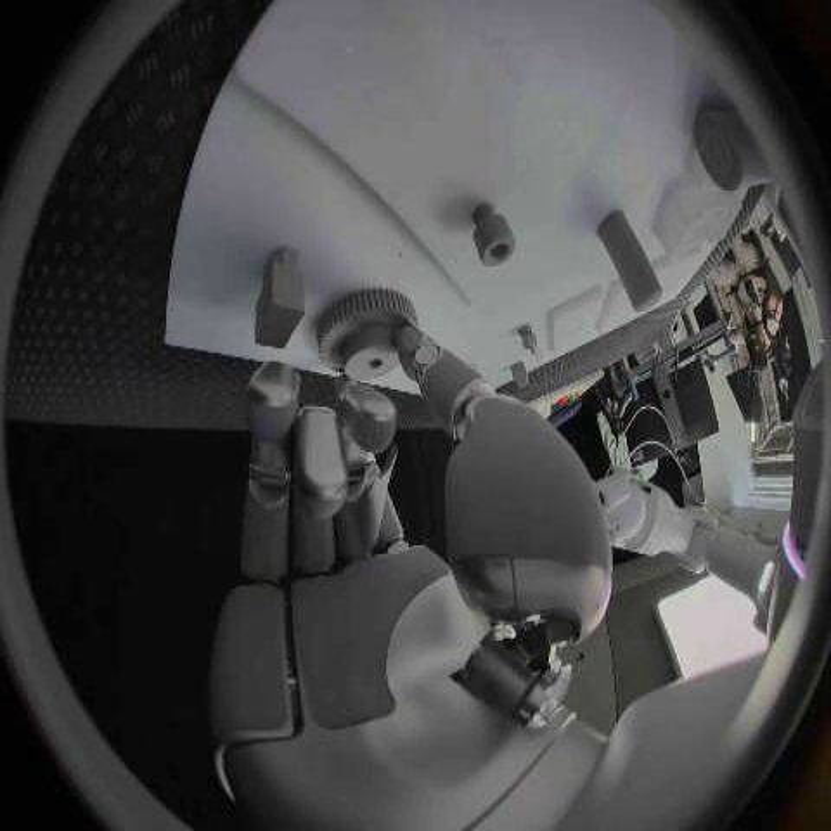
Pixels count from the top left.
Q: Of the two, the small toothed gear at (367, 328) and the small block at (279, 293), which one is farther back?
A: Looks like the small toothed gear.
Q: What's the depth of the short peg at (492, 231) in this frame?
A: It's roughly 6.2cm from the lens.
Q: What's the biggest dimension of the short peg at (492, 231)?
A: Roughly 1.8cm at its longest.
